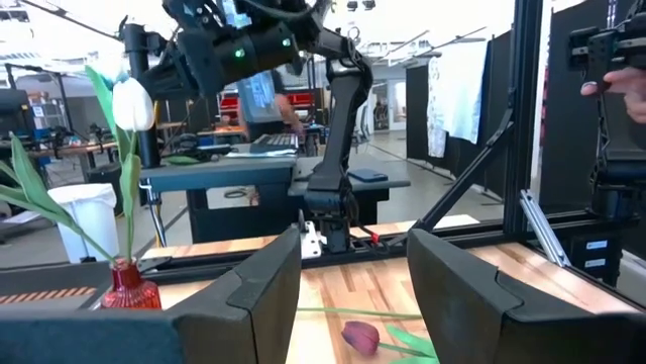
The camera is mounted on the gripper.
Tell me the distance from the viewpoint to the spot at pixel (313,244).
Depth: 64.7 cm.
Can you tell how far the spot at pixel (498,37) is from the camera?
341.1 cm or so.
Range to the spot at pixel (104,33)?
Close to 419.0 cm.
